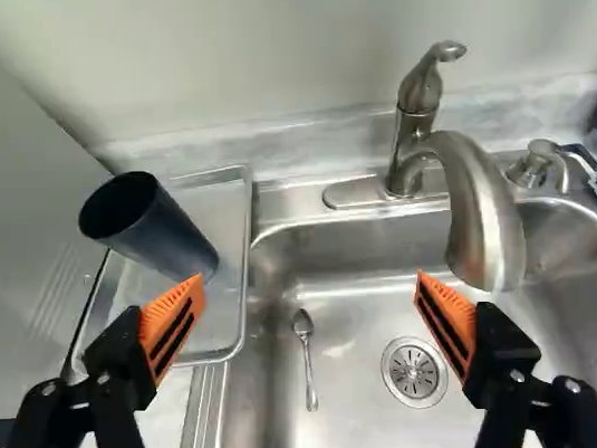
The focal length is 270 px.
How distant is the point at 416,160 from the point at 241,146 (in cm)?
28.6

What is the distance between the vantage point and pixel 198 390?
13.34 inches

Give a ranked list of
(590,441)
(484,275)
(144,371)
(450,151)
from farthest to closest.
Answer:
(450,151) > (484,275) > (144,371) > (590,441)

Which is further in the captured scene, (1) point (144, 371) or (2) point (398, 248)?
(2) point (398, 248)

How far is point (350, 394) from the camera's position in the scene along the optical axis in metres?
0.481

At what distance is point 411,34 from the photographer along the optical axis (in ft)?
1.105

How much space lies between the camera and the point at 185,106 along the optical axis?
0.425 m

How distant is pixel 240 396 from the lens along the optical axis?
351 mm

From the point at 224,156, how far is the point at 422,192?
1.117 feet

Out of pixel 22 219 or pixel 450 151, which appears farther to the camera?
pixel 22 219

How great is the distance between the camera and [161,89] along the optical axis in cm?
40.2

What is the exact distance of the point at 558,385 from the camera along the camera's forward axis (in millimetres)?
99

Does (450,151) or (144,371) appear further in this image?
(450,151)

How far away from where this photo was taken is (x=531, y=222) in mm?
415

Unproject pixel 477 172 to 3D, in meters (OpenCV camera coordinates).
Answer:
(0.131, -0.038, 0.189)

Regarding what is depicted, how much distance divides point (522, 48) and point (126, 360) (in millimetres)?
543

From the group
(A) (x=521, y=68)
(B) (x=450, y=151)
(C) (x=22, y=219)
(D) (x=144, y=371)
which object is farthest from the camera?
(A) (x=521, y=68)

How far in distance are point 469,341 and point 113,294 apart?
1.522 feet

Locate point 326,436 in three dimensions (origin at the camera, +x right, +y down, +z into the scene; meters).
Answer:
(0.048, 0.360, 0.454)

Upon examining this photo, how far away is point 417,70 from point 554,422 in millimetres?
294

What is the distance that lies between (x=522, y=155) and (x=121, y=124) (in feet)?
2.227

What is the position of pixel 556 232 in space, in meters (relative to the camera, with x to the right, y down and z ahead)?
(0.413, 0.015, 0.407)

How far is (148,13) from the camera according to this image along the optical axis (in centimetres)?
31.8
